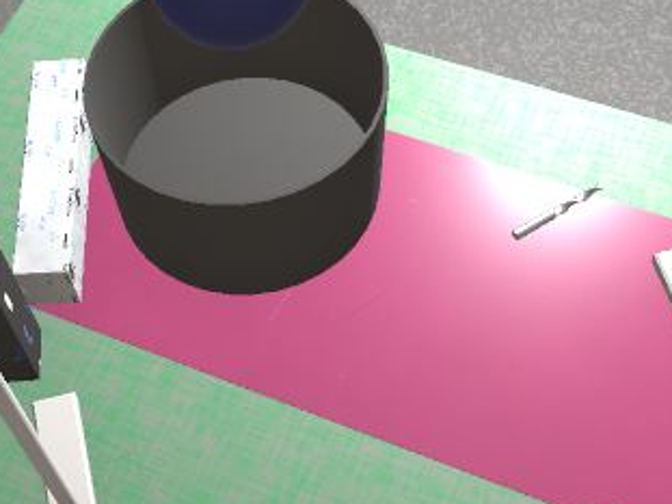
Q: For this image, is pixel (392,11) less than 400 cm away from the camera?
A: Yes.
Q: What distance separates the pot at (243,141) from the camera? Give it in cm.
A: 88.2
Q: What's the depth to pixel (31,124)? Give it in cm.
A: 84.5
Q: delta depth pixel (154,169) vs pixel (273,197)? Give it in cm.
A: 15.0
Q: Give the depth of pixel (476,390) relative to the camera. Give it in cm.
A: 77.5
